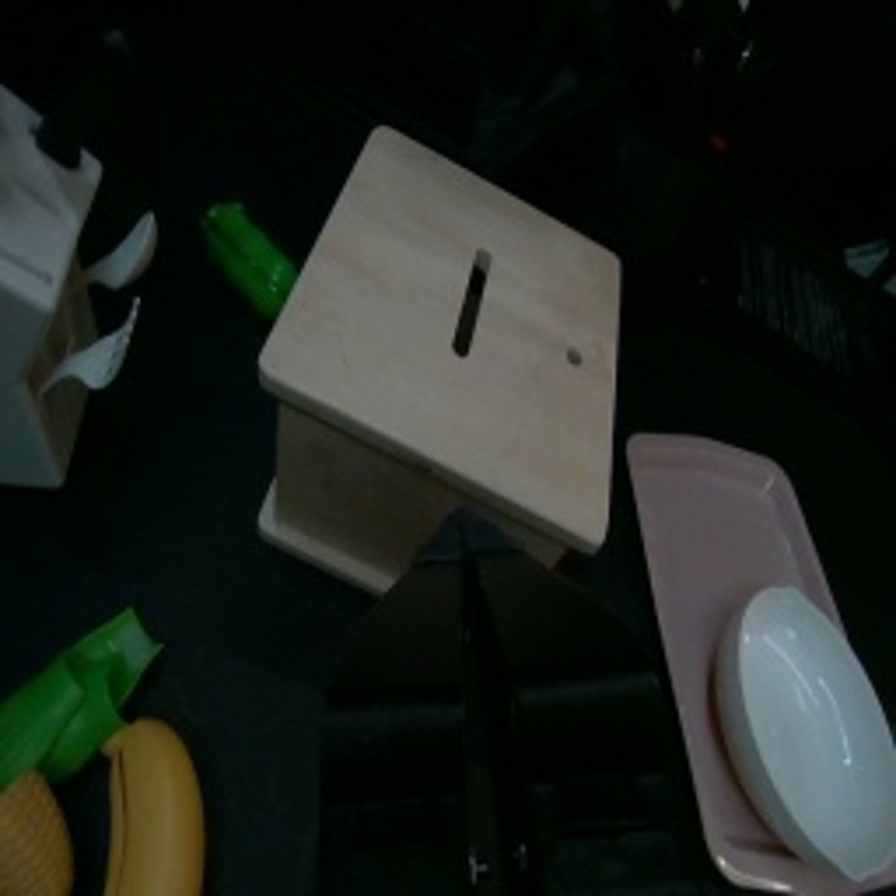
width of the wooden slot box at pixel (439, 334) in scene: 14.8 cm
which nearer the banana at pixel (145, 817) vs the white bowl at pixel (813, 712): The banana
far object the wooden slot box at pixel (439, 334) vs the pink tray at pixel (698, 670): The pink tray
